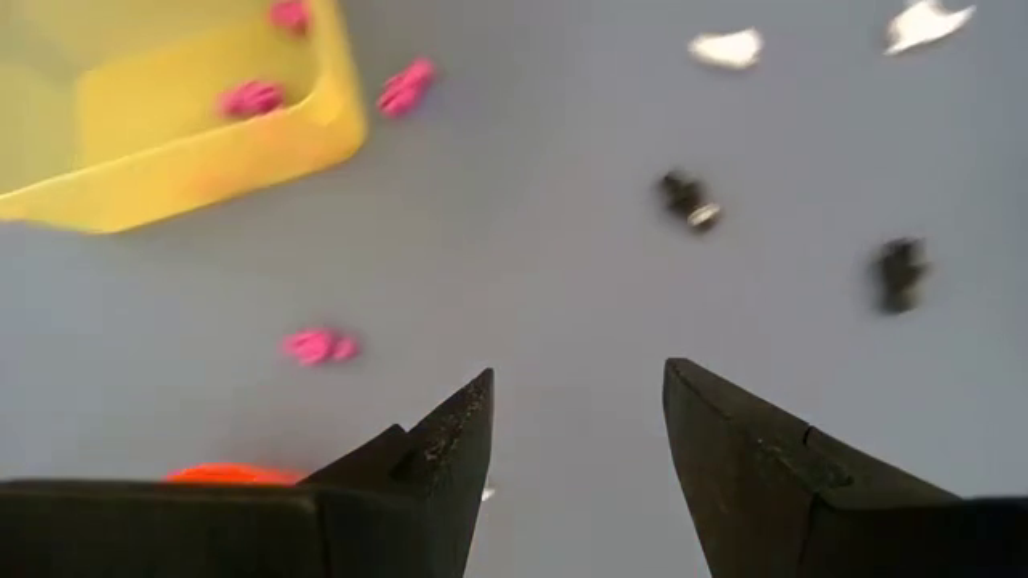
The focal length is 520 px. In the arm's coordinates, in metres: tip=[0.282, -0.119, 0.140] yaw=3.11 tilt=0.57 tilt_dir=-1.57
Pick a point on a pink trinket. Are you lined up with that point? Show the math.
Pink trinket: at (318, 344)
Spot straight below the gripper: (549, 399)
Offset right in the picture: about -0.113 m
Offset up in the picture: about 0.027 m
Picture right, in the arm's axes = (cos(yaw), sin(yaw)) = (cos(3.11), sin(3.11)) = (-1.000, 0.032)
Picture up, in the arm's axes = (-sin(yaw), cos(yaw)) = (-0.032, -1.000)
Move = offset right * picture right + offset up * picture up = -0.113 * (-1.000, 0.032) + 0.027 * (-0.032, -1.000) = (0.112, -0.031) m
Goal = tip + move = (0.282, -0.119) + (0.112, -0.031) = (0.394, -0.150) m
Distance to move = sqrt(0.112^2 + (-0.031)^2) = 0.116 m
Lined up (within 0.02 m)? 0.116 >= 0.02, so no
